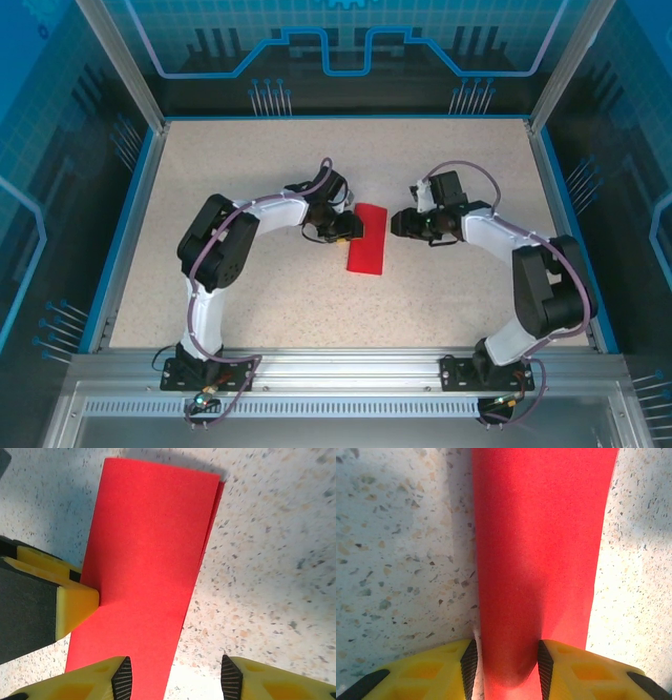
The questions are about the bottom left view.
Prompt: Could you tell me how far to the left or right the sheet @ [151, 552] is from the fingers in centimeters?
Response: Estimate: 1.7 centimetres left.

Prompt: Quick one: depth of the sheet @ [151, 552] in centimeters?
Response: That's 16.1 centimetres.

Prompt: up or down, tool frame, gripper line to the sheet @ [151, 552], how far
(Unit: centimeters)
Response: 1.7 centimetres up.

